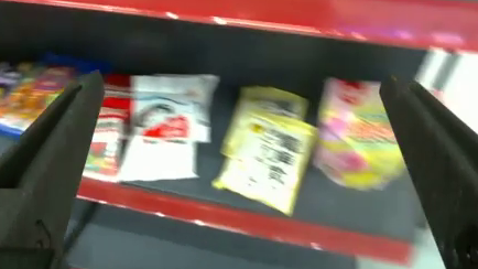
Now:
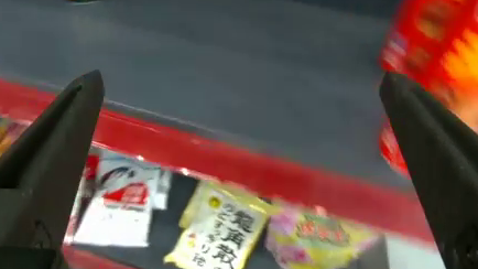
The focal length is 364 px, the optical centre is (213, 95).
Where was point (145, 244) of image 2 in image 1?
[194, 174]
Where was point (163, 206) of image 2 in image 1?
[206, 139]
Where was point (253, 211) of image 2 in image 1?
[299, 134]
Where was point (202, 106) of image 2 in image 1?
out of view
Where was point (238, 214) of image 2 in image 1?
[284, 138]
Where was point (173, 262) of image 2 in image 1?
[226, 188]
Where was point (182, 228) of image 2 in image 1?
[226, 156]
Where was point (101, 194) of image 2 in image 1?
[140, 132]
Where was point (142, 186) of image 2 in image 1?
[181, 120]
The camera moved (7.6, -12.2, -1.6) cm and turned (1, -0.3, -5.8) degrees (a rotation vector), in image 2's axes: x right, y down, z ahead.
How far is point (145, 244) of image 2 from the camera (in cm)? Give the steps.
Match in image 1: (194, 174)
Lens distortion: small
Without the rotation = (194, 174) rotated by (-1, 0.3, 5.8) degrees = (188, 178)
Shift in y = 178 - 244 = -66 px
Pixels from centre = 178 - 95 = 83 px
Depth = (focal length * move down - pixels from centre * move ahead) / shift = (364 * (-12.2) - 83 * (-1.6)) / (-66) = (-4440.8 - (-132.8)) / (-66) = -4308 / (-66) = 65.3 cm
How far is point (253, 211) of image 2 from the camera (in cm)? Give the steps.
Match in image 1: (299, 134)
Lens distortion: small
Without the rotation = (299, 134) rotated by (-1, 0.3, 5.8) degrees = (296, 149)
Shift in y = 149 - 211 = -62 px
Pixels from centre = 149 - 95 = 54 px
Depth = (focal length * move down - pixels from centre * move ahead) / shift = (364 * (-12.2) - 54 * (-1.6)) / (-62) = (-4440.8 - (-86.4)) / (-62) = -4354.4 / (-62) = 70.2 cm
